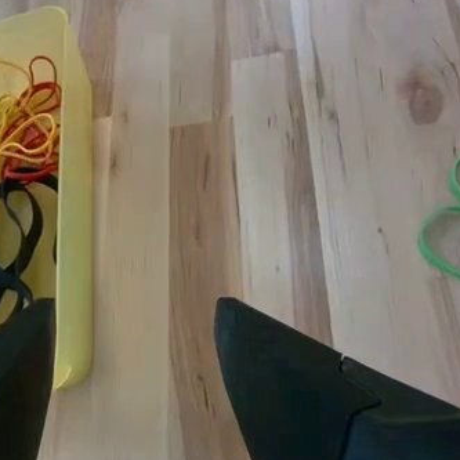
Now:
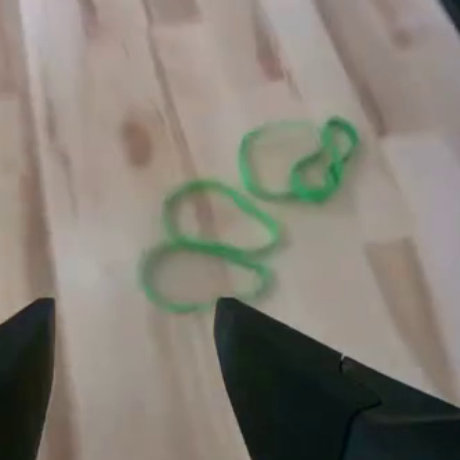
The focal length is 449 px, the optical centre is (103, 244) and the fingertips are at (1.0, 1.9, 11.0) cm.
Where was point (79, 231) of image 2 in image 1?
[348, 188]
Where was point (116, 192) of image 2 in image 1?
[394, 150]
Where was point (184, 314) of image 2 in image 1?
out of view
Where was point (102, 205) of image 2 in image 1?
[377, 162]
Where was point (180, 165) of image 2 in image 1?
out of view
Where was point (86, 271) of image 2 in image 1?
[355, 231]
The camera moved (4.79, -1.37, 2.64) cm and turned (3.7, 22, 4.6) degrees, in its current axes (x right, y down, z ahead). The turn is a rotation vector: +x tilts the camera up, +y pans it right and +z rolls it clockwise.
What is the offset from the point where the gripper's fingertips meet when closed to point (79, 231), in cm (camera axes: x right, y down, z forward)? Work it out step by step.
In image 1: (348, 188)
Lens distortion: small
Corrected for the turn = (348, 188) rotated by (-3.7, -22, -4.6) degrees = (151, 212)
Disparity in x = 151 − 79 = 72 px
Pixels from centre = 151 − 103 = 48 px
Depth = (focal length × move right − pixels from centre × move ahead) / disparity = (449 × 4.79 − 48 × 2.64) / 72 = (2150.71 − 126.72) / 72 = 2023.99 / 72 = 28.1 cm
Right of the camera = (x − centre x) × depth / focal length = (79 − 103) × 28.1 / 449 = -1.5 cm
Down from the camera = (y − centre y) × depth / focal length = (231 − 244) × 28.1 / 449 = -0.8 cm
Offset = (right, down, depth) − fingertips = (-1.5, -0.8, 28.1) − (1.0, 1.9, 11.0) = (-2.5, -2.7, 17.1) cm
Between the fingers? no
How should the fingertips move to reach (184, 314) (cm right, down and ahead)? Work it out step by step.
In image 1: out of view, so can't triangulate
Estimated depth ≈ 25.4 cm
Right of the camera = (x − centre x) × depth / focal length = (184 − 103) × 25.4 / 449 = 4.6 cm
Down from the camera = (y − centre y) × depth / focal length = (314 − 244) × 25.4 / 449 = 4.0 cm
Offset = (right, down, depth) − fingertips = (4.6, 4.0, 25.4) − (1.0, 1.9, 11.0) = (3.6, 2.1, 14.4) cm
Between the fingers? no
